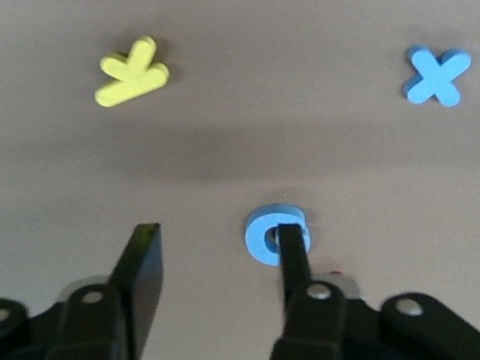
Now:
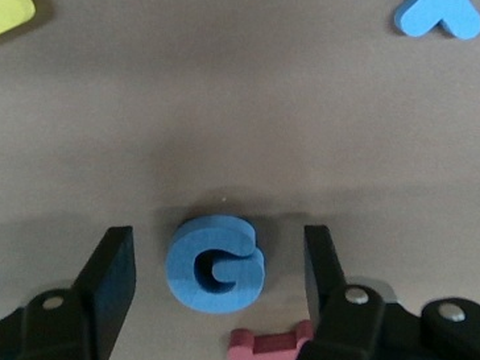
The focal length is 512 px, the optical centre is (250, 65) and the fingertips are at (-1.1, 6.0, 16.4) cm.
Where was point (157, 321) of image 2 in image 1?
[238, 270]
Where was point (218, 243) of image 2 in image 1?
[280, 222]
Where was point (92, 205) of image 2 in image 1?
[200, 194]
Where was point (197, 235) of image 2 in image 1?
[267, 217]
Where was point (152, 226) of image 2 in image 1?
[238, 209]
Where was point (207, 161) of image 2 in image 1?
[274, 170]
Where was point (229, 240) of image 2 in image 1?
[288, 221]
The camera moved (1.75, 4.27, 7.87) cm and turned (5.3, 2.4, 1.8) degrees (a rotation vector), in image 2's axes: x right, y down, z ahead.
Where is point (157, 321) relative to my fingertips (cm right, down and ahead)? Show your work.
Match in image 1: (238, 270)
Lens distortion: small
Corrected for the turn = (238, 270) rotated by (-5.3, -2.4, -1.8) degrees = (223, 328)
Parallax in x = 223 - 157 = 66 px
Pixels from centre = 223 - 250 = -27 px
Depth = (focal length * move right - pixels from centre * move ahead) / parallax = (512 * 1.75 - (-27) * 7.87) / 66 = (896 - (-212.49)) / 66 = 1108.49 / 66 = 16.8 cm
Right of the camera = (x - centre x) * depth / focal length = (157 - 250) * 16.8 / 512 = -3.1 cm
Down from the camera = (y - centre y) * depth / focal length = (321 - 65) * 16.8 / 512 = 8.4 cm
From the fingertips = (right, down, depth) - fingertips = (-3.1, 8.4, 16.8) - (-1.1, 6.0, 16.4) = (-2.0, 2.4, 0.4) cm
Is that point where the fingertips would close? no
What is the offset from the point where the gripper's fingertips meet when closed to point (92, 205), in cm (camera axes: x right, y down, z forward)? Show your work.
Match in image 1: (200, 194)
Lens distortion: small
Corrected for the turn = (200, 194) rotated by (-5.3, -2.4, -1.8) degrees = (181, 248)
Parallax in x = 181 - 92 = 89 px
Pixels from centre = 181 - 250 = -69 px
Depth = (focal length * move right - pixels from centre * move ahead) / parallax = (512 * 1.75 - (-69) * 7.87) / 89 = (896 - (-543.03)) / 89 = 1439.03 / 89 = 16.2 cm
Right of the camera = (x - centre x) * depth / focal length = (92 - 250) * 16.2 / 512 = -5.0 cm
Down from the camera = (y - centre y) * depth / focal length = (205 - 65) * 16.2 / 512 = 4.4 cm
From the fingertips = (right, down, depth) - fingertips = (-5.0, 4.4, 16.2) - (-1.1, 6.0, 16.4) = (-3.9, -1.6, -0.2) cm
Is that point where the fingertips would close? maybe
